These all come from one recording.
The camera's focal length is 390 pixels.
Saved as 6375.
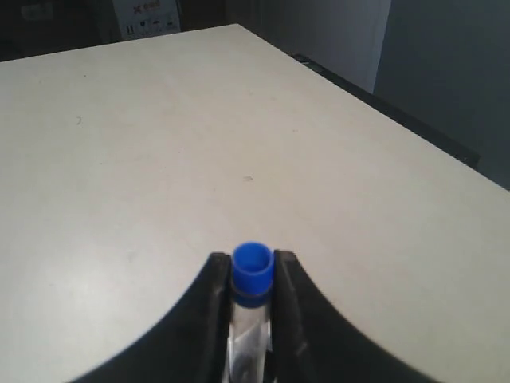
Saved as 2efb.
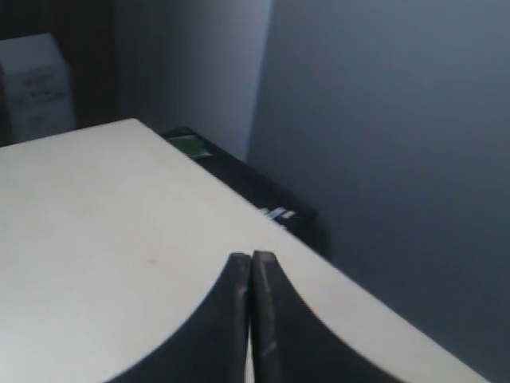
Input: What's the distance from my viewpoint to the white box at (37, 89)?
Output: 136.9 centimeters
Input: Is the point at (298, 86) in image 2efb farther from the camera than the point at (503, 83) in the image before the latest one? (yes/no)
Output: Yes
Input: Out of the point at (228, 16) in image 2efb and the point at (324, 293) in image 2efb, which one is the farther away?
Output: The point at (228, 16) in image 2efb
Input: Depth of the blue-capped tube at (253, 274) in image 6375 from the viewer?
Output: 10.7 centimeters
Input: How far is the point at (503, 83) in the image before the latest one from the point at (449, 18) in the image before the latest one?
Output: 15.0 centimeters
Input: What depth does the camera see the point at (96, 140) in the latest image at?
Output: 76.6 centimeters
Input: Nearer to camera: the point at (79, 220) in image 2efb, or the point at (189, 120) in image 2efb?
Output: The point at (79, 220) in image 2efb
